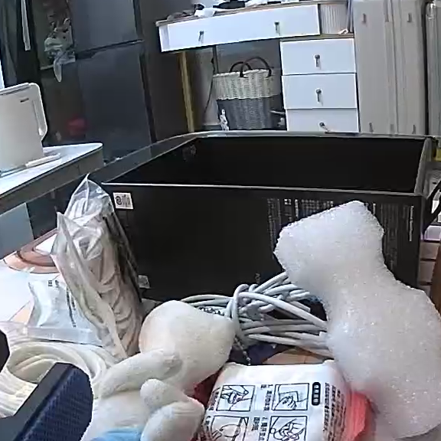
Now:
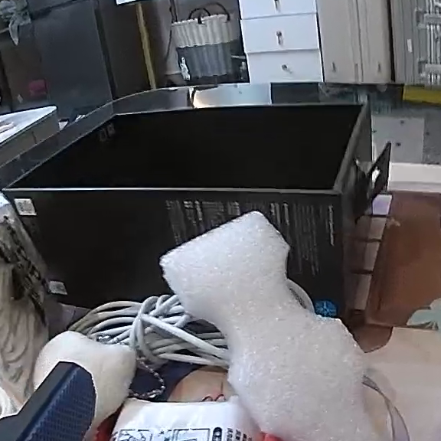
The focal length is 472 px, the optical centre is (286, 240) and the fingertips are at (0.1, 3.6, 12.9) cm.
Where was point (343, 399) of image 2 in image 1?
[428, 356]
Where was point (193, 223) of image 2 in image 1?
[290, 218]
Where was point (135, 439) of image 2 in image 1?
[238, 392]
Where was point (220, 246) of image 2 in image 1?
[332, 222]
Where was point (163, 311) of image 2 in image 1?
[260, 291]
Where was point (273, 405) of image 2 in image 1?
[372, 356]
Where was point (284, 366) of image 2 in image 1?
[381, 323]
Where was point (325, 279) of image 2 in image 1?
[403, 271]
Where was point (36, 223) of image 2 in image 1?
[131, 217]
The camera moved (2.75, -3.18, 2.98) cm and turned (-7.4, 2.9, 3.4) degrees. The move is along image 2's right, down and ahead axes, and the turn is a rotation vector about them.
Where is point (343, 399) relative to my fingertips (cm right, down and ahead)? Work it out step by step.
Match in image 1: (428, 356)
Lens distortion: noticeable, but triangulation still works here
With the camera's turn undone = (428, 356) rotated by (7.4, -2.9, -3.4) degrees = (404, 284)
Parallax in y = 284 − 399 = -115 px
Pixels from centre = 284 − 240 = 44 px
Depth = (focal length × move down − pixels from centre × move ahead) ÷ parallax = (472 × (-3.18) − 44 × 2.98) ÷ (-115) = (-1500.96 − 131.12) ÷ (-115) = -1632.08 ÷ (-115) = 14.2 cm
Right of the camera ≈ 1.8 cm
Down from the camera ≈ 5.0 cm
From the fingertips = (right, down, depth) − fingertips = (1.8, 5.0, 14.2) − (0.1, 3.6, 12.9) = (1.7, 1.4, 1.3) cm
Would the fingertips close on that exact spot? maybe
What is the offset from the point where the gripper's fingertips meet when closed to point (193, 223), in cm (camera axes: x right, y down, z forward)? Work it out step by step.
Match in image 1: (290, 218)
Lens distortion: small
With the camera's turn undone = (290, 218) rotated by (7.4, -2.9, -3.4) degrees = (263, 157)
Parallax in x = 263 − 193 = 70 px
Pixels from centre = 263 − 286 = -23 px
Depth = (focal length × move right − pixels from centre × move ahead) ÷ parallax = (472 × 2.75 − (-23) × 2.98) ÷ 70 = (1298 − (-68.54)) ÷ 70 = 1366.54 ÷ 70 = 19.5 cm
Right of the camera = (x − centre x) × depth ÷ focal length = (193 − 286) × 19.5 ÷ 472 = -3.8 cm
Down from the camera = (y − centre y) × depth ÷ focal length = (223 − 240) × 19.5 ÷ 472 = -0.7 cm
From the fingertips = (right, down, depth) − fingertips = (-3.8, -0.7, 19.5) − (0.1, 3.6, 12.9) = (-3.9, -4.3, 6.6) cm
Would the fingertips close on that exact spot? no
